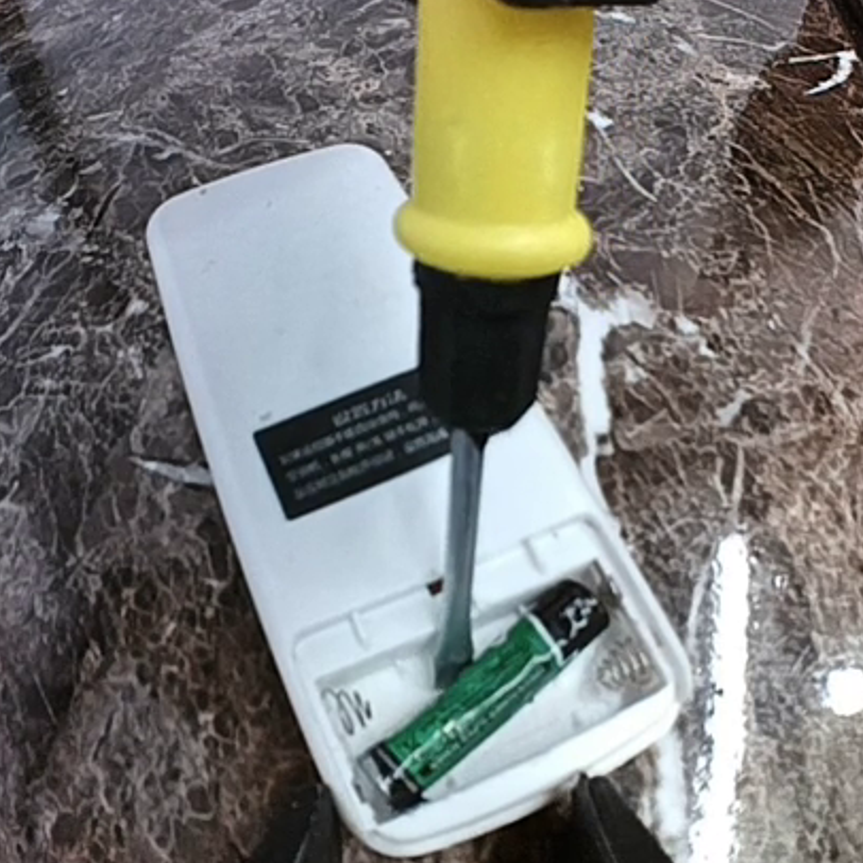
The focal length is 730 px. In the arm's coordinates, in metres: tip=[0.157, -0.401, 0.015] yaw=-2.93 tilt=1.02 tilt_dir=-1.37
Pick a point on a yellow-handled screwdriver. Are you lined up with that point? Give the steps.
Yellow-handled screwdriver: at (500, 105)
Going straight down, the gripper lands at: (456, 811)
Offset right in the picture ≈ 0.003 m
Offset up in the picture ≈ 0.045 m
Picture right, in the arm's axes = (cos(yaw), sin(yaw)) = (cos(-2.93), sin(-2.93)) = (-0.978, -0.210)
Picture up, in the arm's axes = (-sin(yaw), cos(yaw)) = (0.210, -0.978)
Move = offset right * picture right + offset up * picture up = 0.003 * (-0.978, -0.210) + 0.045 * (0.210, -0.978) = (0.007, -0.045) m
Target = tip + move = (0.157, -0.401) + (0.007, -0.045) = (0.164, -0.446) m
Distance to move = sqrt(0.007^2 + (-0.045)^2) = 0.046 m
Lined up (within 0.02 m)? 0.046 >= 0.02, so no
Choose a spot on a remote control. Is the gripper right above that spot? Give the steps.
Remote control: at (353, 319)
Going straight down, the gripper lands at: (456, 811)
Offset right in the picture ≈ -0.017 m
Offset up in the picture ≈ 0.077 m
Picture right, in the arm's axes = (cos(yaw), sin(yaw)) = (cos(-2.93), sin(-2.93)) = (-0.978, -0.210)
Picture up, in the arm's axes = (-sin(yaw), cos(yaw)) = (0.210, -0.978)
Move = offset right * picture right + offset up * picture up = -0.017 * (-0.978, -0.210) + 0.077 * (0.210, -0.978) = (0.033, -0.072) m
Target = tip + move = (0.157, -0.401) + (0.033, -0.072) = (0.190, -0.473) m
Distance to move = sqrt(0.033^2 + (-0.072)^2) = 0.079 m
Lined up (within 0.02 m)? 0.079 >= 0.02, so no
